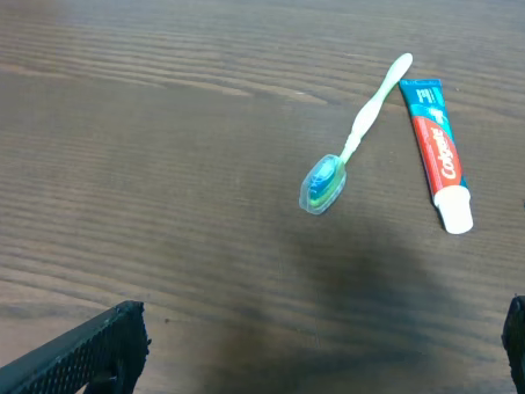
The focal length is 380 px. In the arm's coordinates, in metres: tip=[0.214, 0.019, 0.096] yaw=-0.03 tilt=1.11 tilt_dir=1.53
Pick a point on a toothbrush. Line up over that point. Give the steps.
Toothbrush: at (323, 183)
Spot straight below the gripper: (306, 392)
Offset right in the picture ≈ 0.008 m
Offset up in the picture ≈ 0.113 m
Picture right, in the arm's axes = (cos(yaw), sin(yaw)) = (cos(-0.03), sin(-0.03)) = (1.000, -0.030)
Picture up, in the arm's axes = (-sin(yaw), cos(yaw)) = (0.030, 1.000)
Move = offset right × picture right + offset up × picture up = 0.008 × (1.000, -0.030) + 0.113 × (0.030, 1.000) = (0.011, 0.113) m
Goal = tip + move = (0.214, 0.019) + (0.011, 0.113) = (0.225, 0.132) m
Distance to move = √(0.011² + 0.113²) = 0.114 m
Lined up already (within 0.02 m)? 0.114 ≥ 0.02, so no
